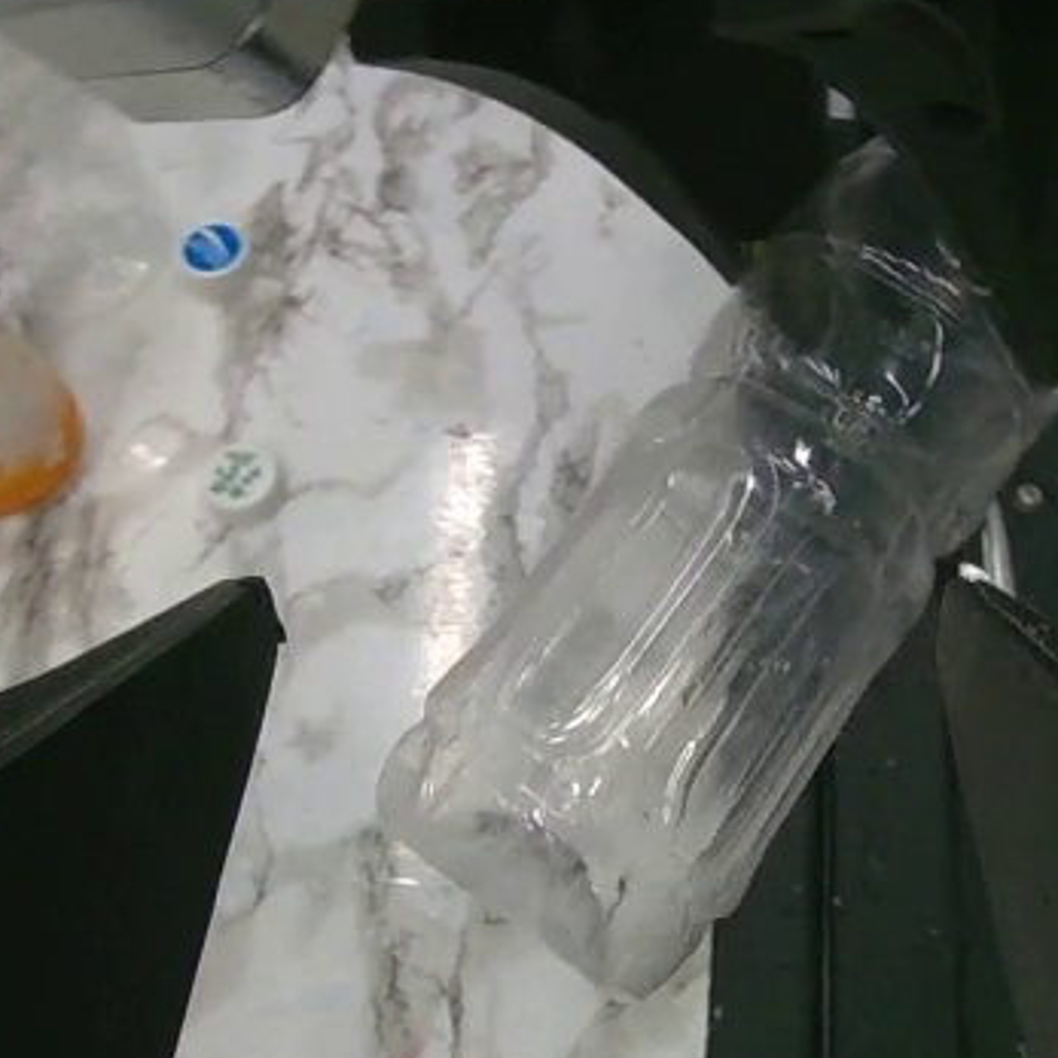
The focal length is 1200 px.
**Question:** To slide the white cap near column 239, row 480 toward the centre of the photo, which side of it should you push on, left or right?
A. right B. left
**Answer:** B

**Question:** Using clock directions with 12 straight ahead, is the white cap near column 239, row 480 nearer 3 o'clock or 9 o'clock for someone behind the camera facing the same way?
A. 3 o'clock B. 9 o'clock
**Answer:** B

